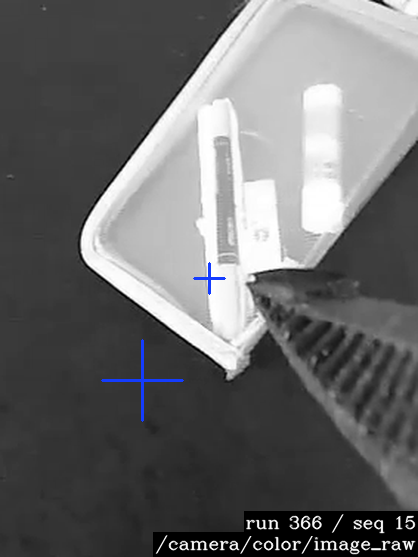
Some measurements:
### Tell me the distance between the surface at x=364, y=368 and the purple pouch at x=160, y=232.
Roughly 271 mm.

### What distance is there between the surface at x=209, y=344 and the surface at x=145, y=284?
46 mm or so.

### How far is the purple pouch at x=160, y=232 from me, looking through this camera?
Its depth is about 366 mm.

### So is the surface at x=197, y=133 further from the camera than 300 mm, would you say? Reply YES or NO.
YES

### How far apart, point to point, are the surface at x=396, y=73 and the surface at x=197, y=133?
Just about 113 mm.

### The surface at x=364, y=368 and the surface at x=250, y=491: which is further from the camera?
Probably the surface at x=250, y=491.

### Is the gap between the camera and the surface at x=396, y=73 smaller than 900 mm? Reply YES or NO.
YES

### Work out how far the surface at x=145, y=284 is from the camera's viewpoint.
Roughly 349 mm.

